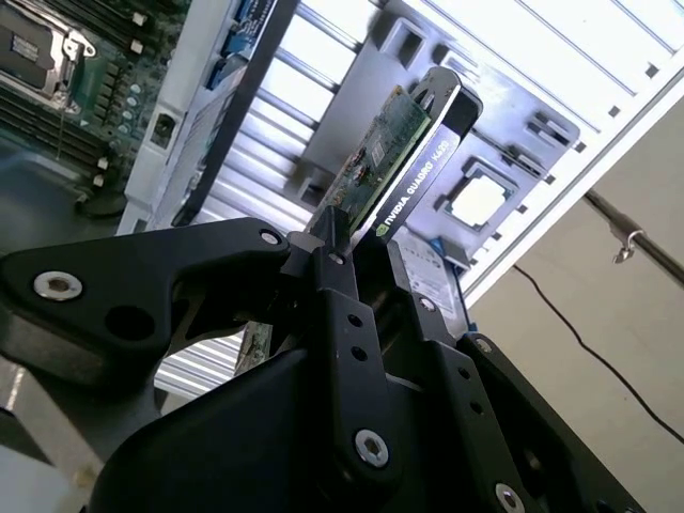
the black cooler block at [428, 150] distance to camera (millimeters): 132
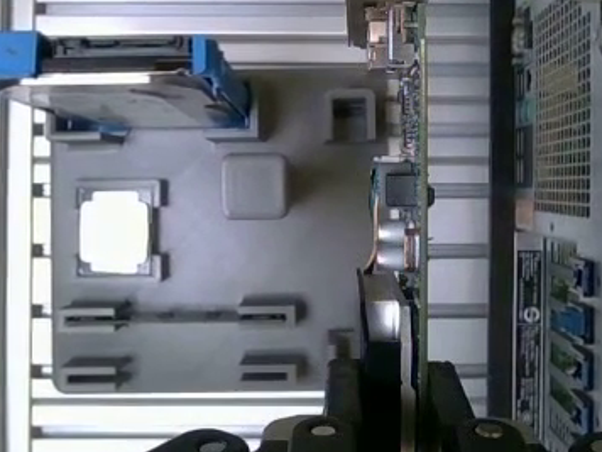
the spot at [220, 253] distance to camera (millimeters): 436
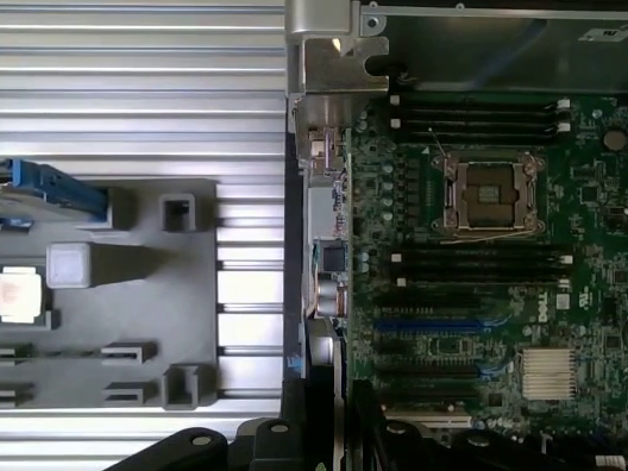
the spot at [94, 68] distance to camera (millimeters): 431
